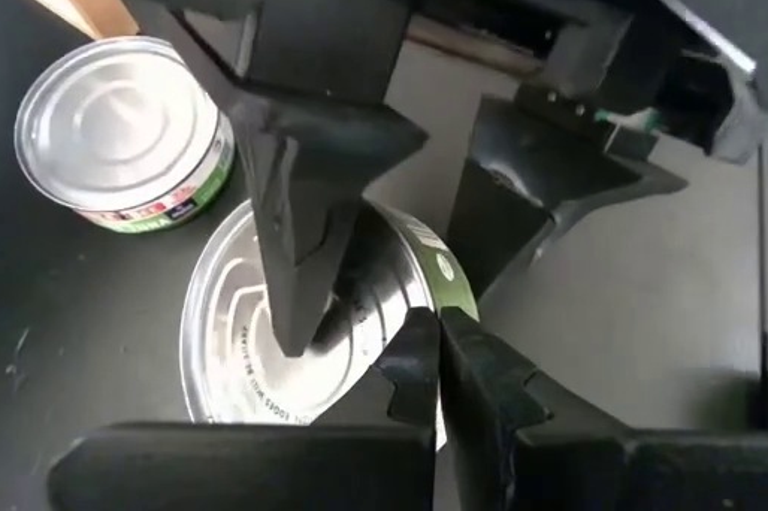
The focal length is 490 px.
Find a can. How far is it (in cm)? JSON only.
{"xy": [124, 139], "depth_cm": 20.2}
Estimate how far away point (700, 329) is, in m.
0.222
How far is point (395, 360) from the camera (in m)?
0.077
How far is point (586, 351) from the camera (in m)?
0.217
